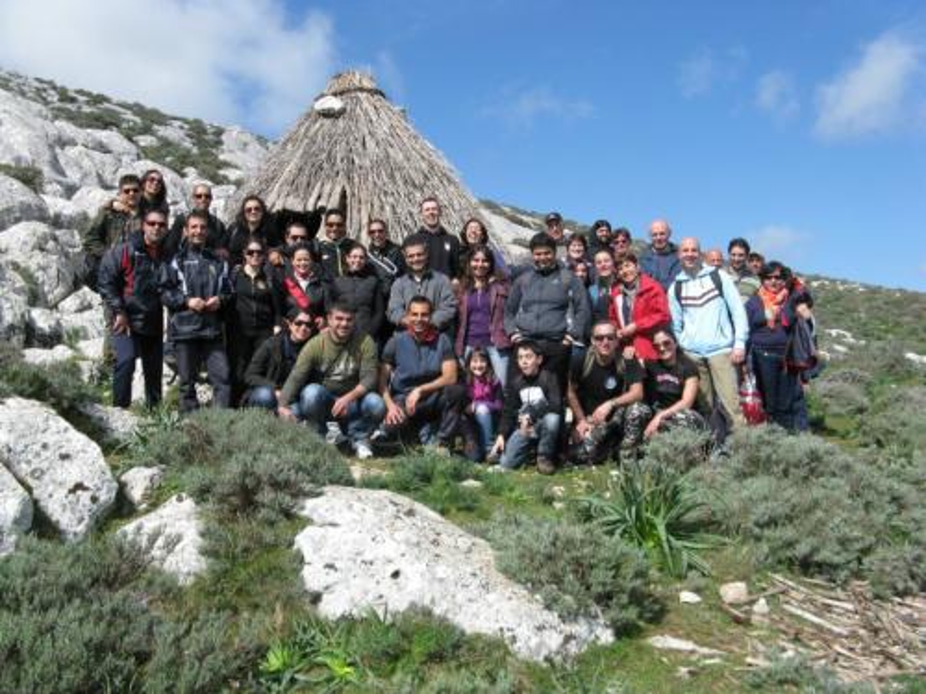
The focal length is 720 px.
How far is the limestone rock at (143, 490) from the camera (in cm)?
498.8
